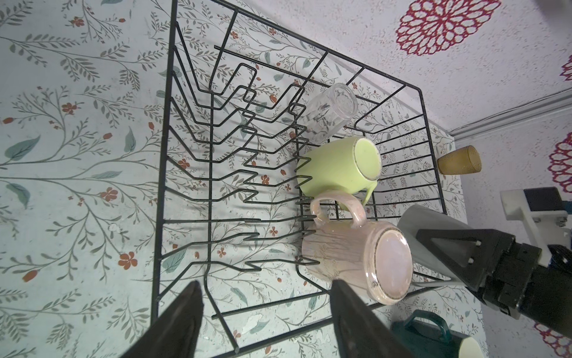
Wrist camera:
Q1. Looking at the picture, would you say the yellow-green mug at [344, 166] is left or right of the teal mug at [430, 341]?
A1. left

Q2. Is 30cm of forward travel too little to carry the fingertips to the point where they line up with the yellow-green mug at [344, 166]? Return a boolean.
A2. false

Q3. Does a 30cm forward stroke of the gripper leave the fingertips short of the teal mug at [430, 341]? Return a boolean.
A3. false

Q4. Compared to the yellow-green mug at [344, 166], is the teal mug at [430, 341] down or up on screen?
A4. down

